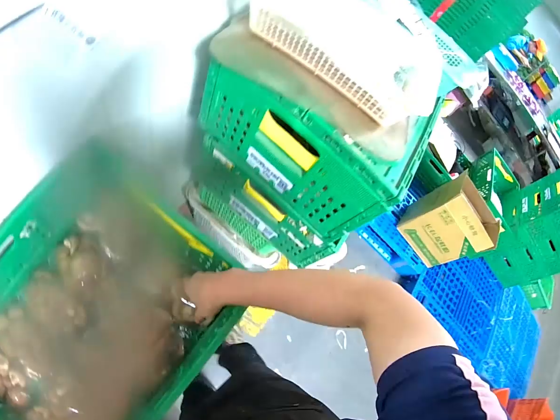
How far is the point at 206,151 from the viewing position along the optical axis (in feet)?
2.161

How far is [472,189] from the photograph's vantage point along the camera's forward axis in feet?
3.935

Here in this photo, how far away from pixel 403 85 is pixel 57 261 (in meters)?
0.805

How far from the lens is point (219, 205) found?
1042 mm

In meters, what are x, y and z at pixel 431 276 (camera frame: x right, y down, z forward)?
(0.917, 0.397, 1.551)

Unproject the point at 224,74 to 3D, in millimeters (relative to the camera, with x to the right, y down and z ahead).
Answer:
(-93, -235, 456)

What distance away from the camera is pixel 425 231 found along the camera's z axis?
4.550 feet

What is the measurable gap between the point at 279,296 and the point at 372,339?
0.127m

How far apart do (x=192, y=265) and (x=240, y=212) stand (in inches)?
9.84

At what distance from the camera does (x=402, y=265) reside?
1.565 m

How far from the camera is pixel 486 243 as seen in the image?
1183mm

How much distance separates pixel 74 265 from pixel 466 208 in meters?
1.505

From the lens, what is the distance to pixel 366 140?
0.437 meters

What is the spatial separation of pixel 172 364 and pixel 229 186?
17.67 inches

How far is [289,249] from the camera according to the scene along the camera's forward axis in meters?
0.767

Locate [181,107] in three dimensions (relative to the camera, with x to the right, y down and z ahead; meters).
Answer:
(-0.233, -0.245, 0.635)

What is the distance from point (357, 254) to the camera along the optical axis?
1.742 meters
